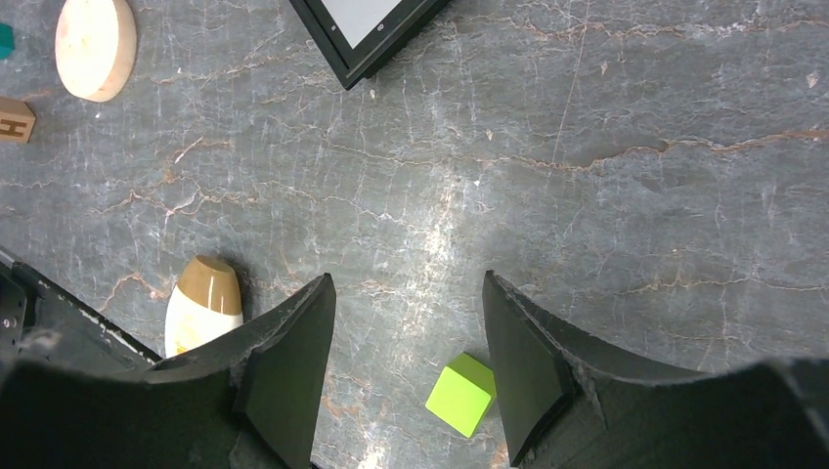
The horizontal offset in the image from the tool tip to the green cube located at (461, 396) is 2.4cm right.
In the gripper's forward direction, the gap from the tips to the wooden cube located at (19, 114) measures 24.6cm.
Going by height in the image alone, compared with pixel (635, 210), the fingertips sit lower.
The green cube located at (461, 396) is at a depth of 19.2cm.
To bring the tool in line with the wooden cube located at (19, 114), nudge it left.
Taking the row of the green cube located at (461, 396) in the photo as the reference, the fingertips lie above it.
